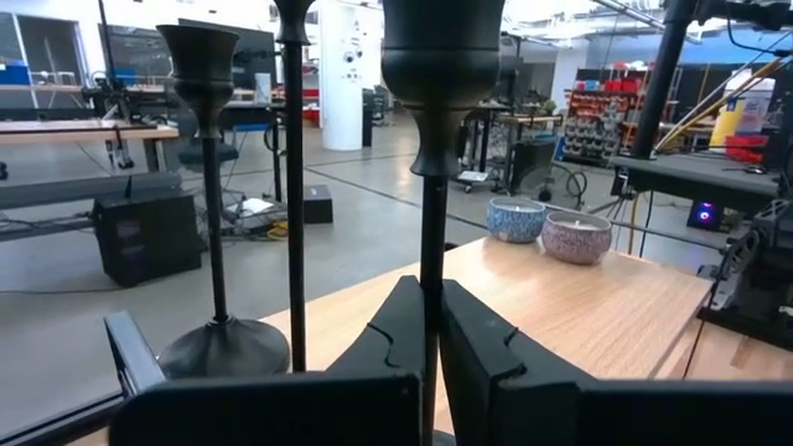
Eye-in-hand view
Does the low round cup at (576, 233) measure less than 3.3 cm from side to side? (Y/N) N
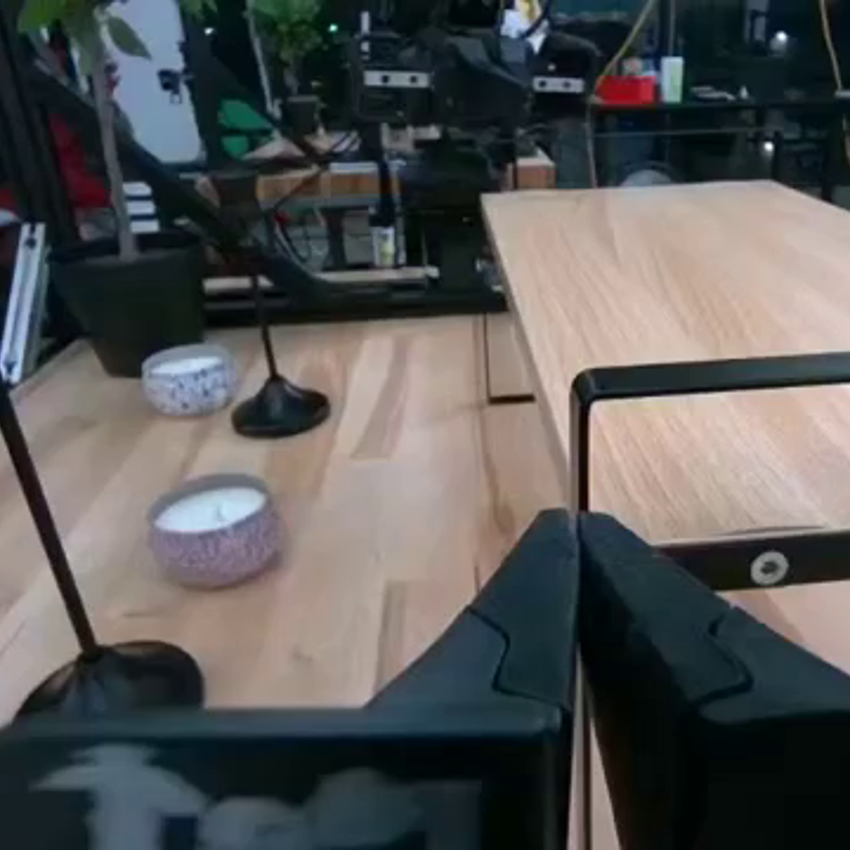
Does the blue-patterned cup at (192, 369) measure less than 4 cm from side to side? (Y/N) N
